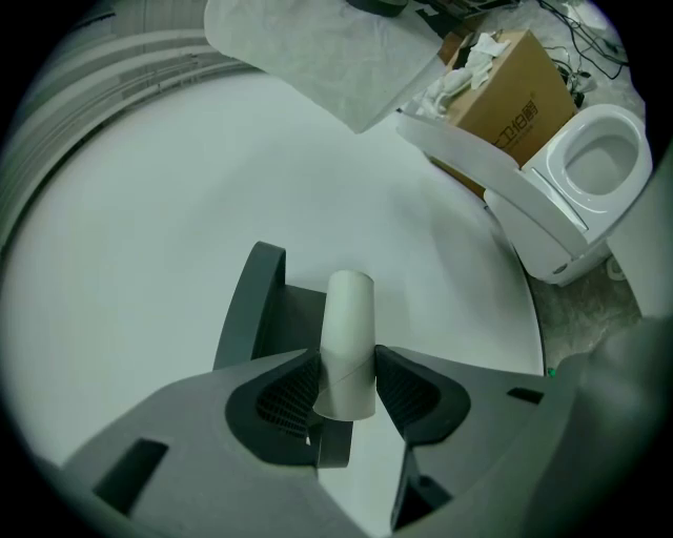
Depth reading at point <339, 392>? 7.8 cm or so.
For this image, determine the depth of point <483, 303>. Its depth is about 33.0 cm.
What's the length of the vector from point <252, 182> to point <483, 303>? That's roughly 59.8 cm.
Looking from the camera, how much further away is point <344, 169> than point <317, 226>? It's 10.3 cm deeper.
How far back from the lens is point <252, 182>? 25.0 cm.
quick check: point <366, 248> or point <207, 357> closer to cam? The closer one is point <207, 357>.
